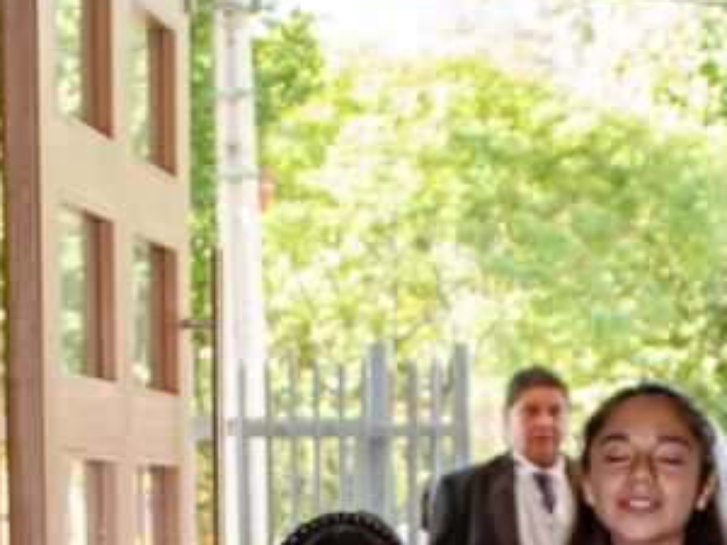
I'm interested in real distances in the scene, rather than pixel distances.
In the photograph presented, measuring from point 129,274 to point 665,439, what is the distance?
42.1 inches

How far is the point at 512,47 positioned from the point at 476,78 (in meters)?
1.22

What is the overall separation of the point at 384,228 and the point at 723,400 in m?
3.79

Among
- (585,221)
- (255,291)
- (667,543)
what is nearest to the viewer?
(667,543)

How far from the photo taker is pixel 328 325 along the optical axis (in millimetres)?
17831

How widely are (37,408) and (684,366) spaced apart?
15497 mm

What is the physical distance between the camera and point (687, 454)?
9.72 feet

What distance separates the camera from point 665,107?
17761mm

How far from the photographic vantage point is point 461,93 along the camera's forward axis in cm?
1768

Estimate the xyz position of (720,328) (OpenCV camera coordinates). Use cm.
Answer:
(347, 54, 1823)

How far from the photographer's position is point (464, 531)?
5.56 m

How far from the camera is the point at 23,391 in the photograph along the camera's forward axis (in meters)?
2.98

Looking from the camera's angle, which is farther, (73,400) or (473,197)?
(473,197)

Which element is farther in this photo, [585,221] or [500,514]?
[585,221]

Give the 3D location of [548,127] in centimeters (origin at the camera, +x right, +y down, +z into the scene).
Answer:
(173, -135, 1756)

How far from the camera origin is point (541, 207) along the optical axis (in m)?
17.5

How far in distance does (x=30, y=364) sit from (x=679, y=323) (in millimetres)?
15444

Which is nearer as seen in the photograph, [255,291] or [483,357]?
[255,291]

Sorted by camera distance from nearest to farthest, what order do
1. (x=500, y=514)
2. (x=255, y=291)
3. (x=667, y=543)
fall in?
(x=667, y=543), (x=500, y=514), (x=255, y=291)

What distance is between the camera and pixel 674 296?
1791cm

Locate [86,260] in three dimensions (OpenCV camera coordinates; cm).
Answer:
(-50, -2, 343)

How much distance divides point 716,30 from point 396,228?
3.59m

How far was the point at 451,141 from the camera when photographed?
1749cm
